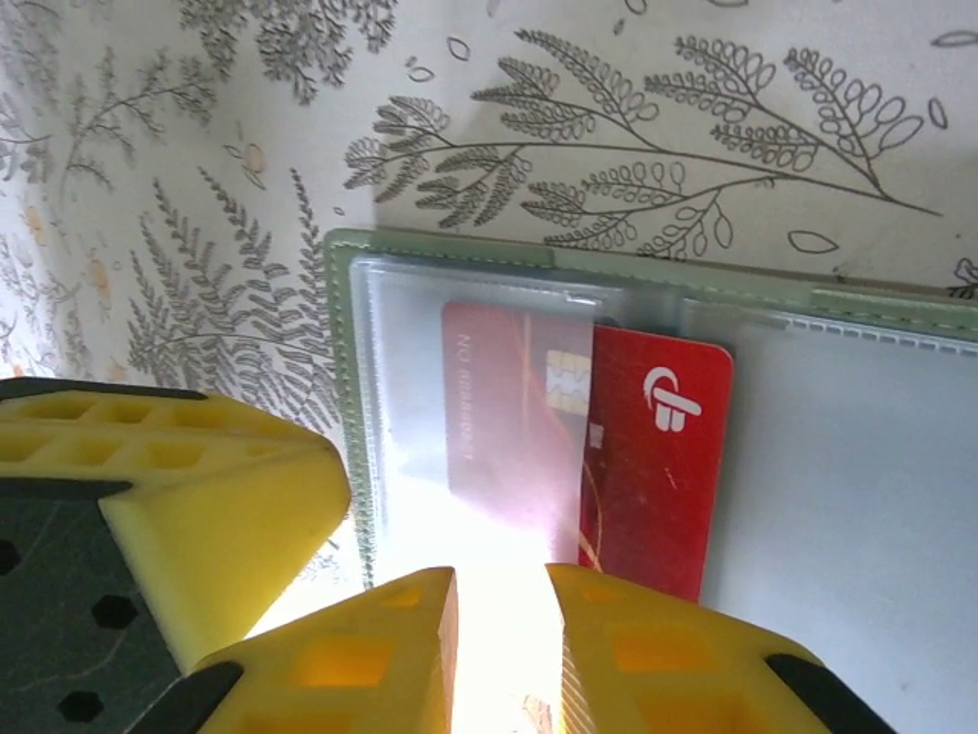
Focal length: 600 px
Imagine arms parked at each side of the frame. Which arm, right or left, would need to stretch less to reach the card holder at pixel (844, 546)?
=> Right.
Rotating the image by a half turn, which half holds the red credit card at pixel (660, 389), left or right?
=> Left.
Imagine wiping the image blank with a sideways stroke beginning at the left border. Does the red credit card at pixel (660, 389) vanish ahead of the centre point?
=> No.
